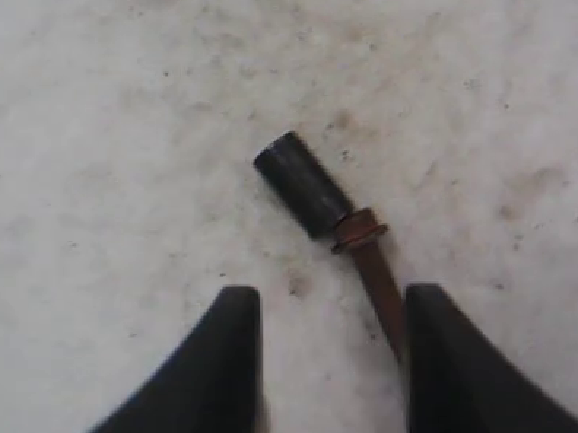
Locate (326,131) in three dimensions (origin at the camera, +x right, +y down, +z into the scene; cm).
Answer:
(1.3, -2.9, 24.8)

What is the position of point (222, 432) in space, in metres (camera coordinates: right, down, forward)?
(-0.007, 0.025, 0.086)

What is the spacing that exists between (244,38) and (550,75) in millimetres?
108

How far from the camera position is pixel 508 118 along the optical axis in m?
0.241

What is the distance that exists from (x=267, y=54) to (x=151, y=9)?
4.5cm

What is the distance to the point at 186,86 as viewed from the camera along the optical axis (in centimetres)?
25.2

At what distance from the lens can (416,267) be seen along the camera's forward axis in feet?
0.803

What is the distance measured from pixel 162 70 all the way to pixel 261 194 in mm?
57

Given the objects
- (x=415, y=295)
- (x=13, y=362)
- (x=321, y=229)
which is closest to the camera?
(x=415, y=295)

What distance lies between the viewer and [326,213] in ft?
0.761

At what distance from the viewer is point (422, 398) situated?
104 millimetres

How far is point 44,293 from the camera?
0.257 m

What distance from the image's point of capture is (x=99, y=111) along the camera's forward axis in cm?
25.5

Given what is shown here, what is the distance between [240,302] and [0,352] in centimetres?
17.7

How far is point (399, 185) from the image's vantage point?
0.245 meters

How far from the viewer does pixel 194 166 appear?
0.827ft

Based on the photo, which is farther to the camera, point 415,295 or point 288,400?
point 288,400

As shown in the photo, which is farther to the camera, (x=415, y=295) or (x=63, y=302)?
(x=63, y=302)

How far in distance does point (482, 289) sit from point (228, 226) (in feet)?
0.292

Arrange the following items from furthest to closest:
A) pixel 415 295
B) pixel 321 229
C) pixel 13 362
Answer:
pixel 13 362 → pixel 321 229 → pixel 415 295

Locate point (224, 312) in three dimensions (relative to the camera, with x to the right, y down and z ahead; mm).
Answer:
(-9, 14, 107)

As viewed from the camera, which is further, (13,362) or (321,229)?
(13,362)

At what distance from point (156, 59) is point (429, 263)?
119 millimetres
